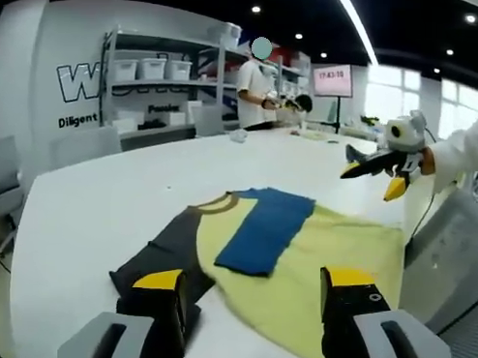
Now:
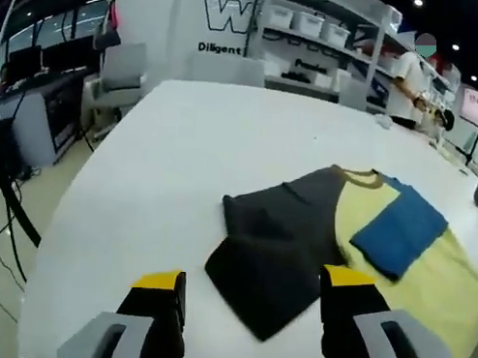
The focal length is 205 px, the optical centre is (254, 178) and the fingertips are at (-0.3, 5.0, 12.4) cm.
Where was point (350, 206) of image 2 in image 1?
[209, 235]
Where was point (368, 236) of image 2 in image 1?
[231, 252]
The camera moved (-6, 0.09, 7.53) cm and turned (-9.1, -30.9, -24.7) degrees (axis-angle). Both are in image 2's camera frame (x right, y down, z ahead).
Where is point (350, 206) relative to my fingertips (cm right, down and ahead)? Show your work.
Same point in image 1: (209, 235)
Lens distortion: too large to triangulate
Estimated depth ≈ 29.0 cm
Right of the camera ≈ 14.8 cm
Down from the camera ≈ 4.3 cm
Offset = (right, down, depth) - fingertips = (14.8, 4.3, 29.0) - (-0.3, 5.0, 12.4) = (15.1, -0.7, 16.6) cm
Between the fingers? no
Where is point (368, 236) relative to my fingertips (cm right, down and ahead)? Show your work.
Same point in image 1: (231, 252)
Lens distortion: too large to triangulate
Estimated depth ≈ 23.8 cm
Right of the camera ≈ 15.2 cm
Down from the camera ≈ 7.8 cm
Offset = (right, down, depth) - fingertips = (15.2, 7.8, 23.8) - (-0.3, 5.0, 12.4) = (15.5, 2.8, 11.4) cm
Between the fingers? no
